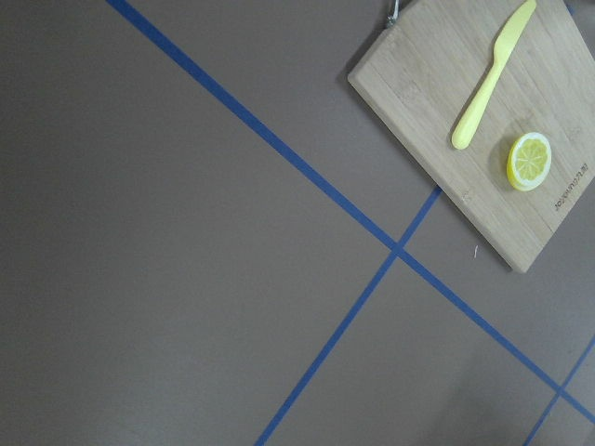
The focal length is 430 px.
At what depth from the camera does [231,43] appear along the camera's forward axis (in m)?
0.36

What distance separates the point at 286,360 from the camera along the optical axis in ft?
1.46

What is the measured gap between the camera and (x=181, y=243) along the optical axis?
378 mm

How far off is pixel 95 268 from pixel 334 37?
0.29 m

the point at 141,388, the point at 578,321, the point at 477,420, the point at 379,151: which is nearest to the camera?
the point at 141,388

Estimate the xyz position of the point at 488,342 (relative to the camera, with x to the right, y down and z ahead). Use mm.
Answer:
(244, 150, 553)

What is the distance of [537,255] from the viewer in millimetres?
554

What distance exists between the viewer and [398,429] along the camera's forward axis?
52.5 cm

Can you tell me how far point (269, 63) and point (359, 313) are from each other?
268mm

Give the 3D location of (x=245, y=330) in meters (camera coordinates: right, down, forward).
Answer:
(-0.050, 0.102, 0.419)

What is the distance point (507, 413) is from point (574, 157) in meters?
0.36

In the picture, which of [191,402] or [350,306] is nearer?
[191,402]

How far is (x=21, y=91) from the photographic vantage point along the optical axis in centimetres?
31.0

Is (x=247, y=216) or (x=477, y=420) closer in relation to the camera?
(x=247, y=216)

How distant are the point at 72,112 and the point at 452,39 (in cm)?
34.8

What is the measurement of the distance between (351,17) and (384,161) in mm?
138

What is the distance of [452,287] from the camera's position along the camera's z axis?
0.51m

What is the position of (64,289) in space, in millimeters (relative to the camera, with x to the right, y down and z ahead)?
(-189, 52, 350)

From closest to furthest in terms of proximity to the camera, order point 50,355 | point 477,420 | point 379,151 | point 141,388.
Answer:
point 50,355, point 141,388, point 379,151, point 477,420

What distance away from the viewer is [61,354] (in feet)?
1.18

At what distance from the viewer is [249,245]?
1.317 feet

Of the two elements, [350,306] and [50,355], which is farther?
[350,306]

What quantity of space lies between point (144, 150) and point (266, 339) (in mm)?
213
